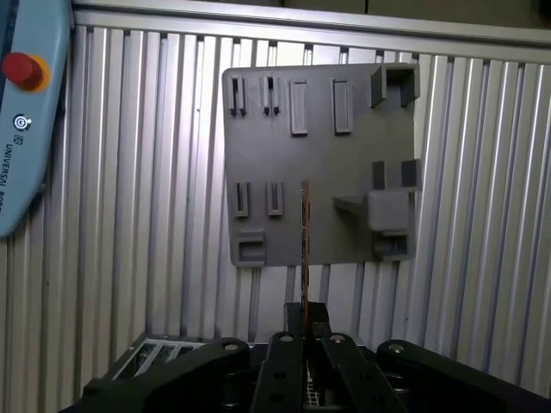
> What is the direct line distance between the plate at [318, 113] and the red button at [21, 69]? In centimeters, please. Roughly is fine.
29 centimeters
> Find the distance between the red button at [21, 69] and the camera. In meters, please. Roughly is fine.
0.31 meters
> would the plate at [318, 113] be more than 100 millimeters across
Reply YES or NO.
YES
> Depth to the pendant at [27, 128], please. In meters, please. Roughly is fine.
0.34 meters
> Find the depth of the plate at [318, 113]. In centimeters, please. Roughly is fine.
36 centimeters
